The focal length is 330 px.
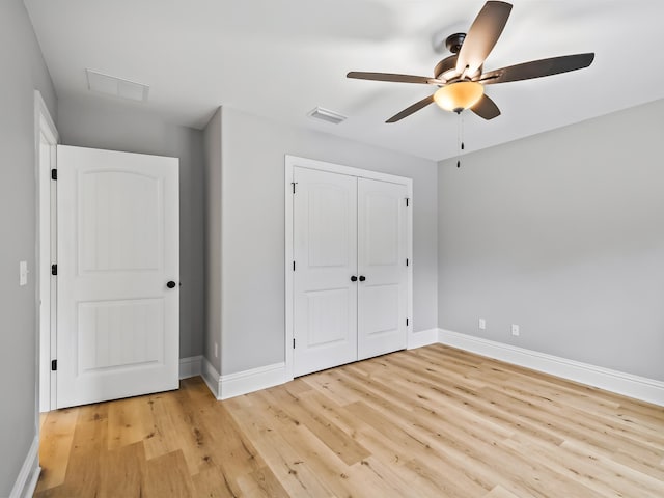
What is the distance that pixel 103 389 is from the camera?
8.95 ft

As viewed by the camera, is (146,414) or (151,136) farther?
(151,136)

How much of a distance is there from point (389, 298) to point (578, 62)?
2.93 meters

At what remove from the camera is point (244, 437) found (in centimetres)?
224

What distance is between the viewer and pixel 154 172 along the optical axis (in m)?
2.93

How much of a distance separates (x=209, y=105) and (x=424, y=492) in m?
3.16

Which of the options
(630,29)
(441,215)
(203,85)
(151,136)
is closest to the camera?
(630,29)

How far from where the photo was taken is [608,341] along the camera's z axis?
303cm

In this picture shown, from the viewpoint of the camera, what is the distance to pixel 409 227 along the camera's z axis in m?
4.28

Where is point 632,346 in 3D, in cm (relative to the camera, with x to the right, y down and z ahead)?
(262, 85, 289)

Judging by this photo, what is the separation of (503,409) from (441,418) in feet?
1.86

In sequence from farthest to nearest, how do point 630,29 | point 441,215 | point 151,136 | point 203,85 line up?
point 441,215 → point 151,136 → point 203,85 → point 630,29

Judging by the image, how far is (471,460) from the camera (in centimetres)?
200

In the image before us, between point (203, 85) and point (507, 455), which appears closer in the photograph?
point (507, 455)

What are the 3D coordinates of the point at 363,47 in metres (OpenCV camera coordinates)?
(0.20, -1.24, 2.04)

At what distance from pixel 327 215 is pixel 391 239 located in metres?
1.00

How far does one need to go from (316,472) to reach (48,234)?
2.63m

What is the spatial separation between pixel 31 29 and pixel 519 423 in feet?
13.1

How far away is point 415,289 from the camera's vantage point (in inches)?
171

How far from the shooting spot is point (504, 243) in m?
3.83

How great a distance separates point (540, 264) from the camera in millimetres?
3514

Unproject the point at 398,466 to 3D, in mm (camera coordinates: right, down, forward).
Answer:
(394, 1278, 1948)

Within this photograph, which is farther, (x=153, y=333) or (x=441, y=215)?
(x=441, y=215)
